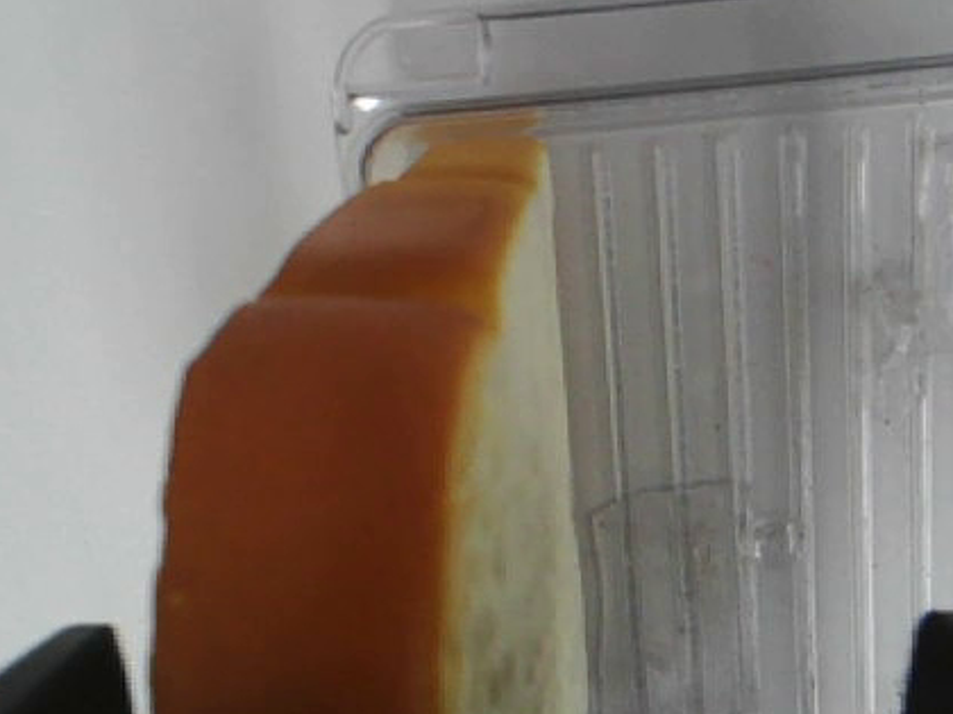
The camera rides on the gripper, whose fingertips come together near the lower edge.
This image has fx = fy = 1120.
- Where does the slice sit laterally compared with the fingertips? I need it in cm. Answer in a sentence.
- Relative to the jaws, the side-to-side position of the slice is 1.0 centimeters to the left.
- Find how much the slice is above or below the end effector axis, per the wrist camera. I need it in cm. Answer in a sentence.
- On the wrist cam picture, the slice is away from where the fingers aim, vertically, by 2.9 centimeters up.
